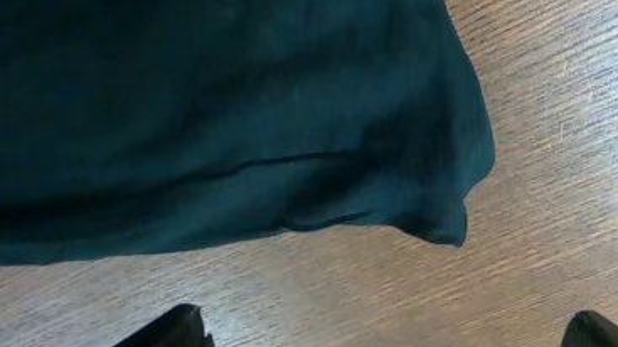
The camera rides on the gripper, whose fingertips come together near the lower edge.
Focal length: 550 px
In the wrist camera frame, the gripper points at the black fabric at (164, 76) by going up.
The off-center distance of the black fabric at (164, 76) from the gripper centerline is 3 inches to the left.
